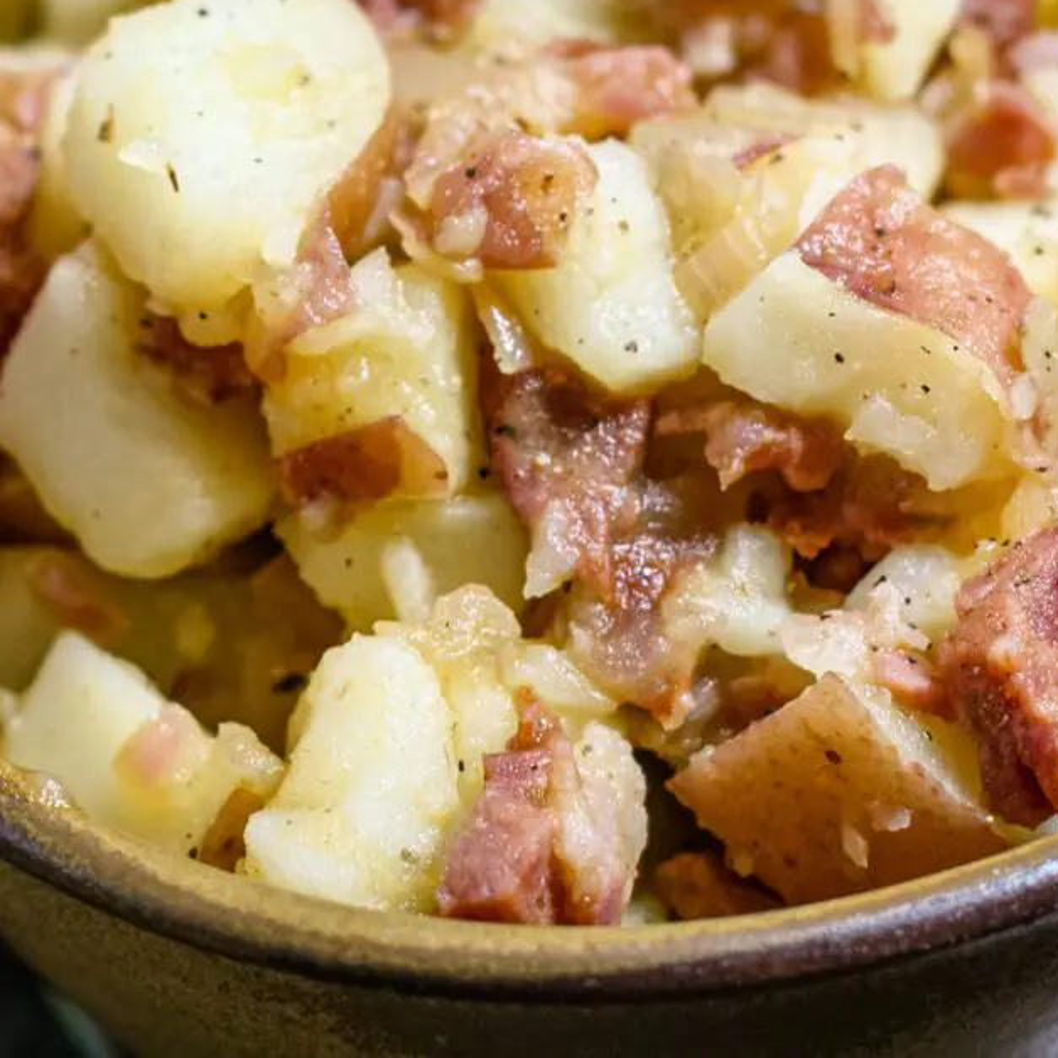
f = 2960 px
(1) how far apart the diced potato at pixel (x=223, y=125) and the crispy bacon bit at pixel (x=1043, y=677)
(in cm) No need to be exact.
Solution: roughly 9cm
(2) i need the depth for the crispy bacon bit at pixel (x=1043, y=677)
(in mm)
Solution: roughly 250mm
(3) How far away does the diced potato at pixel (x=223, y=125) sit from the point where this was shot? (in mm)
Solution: roughly 274mm
